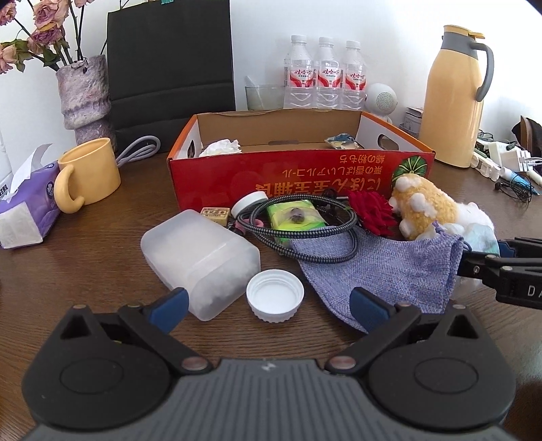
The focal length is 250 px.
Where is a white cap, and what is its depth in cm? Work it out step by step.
Pixel: (274, 295)
Opposite edges: (249, 280), (298, 309)
Apparent span = √((298 - 249)² + (309 - 280)²) = 57 px
True span ≈ 4.2 cm
Distance from the camera = focal length × true span / apparent span = 250 × 4.2 / 57 = 18.4 cm
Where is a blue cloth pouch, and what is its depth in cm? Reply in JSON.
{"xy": [379, 268], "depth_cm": 18.9}
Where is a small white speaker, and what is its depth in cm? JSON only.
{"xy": [381, 98], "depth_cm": 48.9}
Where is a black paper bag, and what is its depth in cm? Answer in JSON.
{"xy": [169, 61], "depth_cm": 37.2}
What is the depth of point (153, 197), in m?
0.326
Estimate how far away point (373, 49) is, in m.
0.474
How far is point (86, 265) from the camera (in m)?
0.219
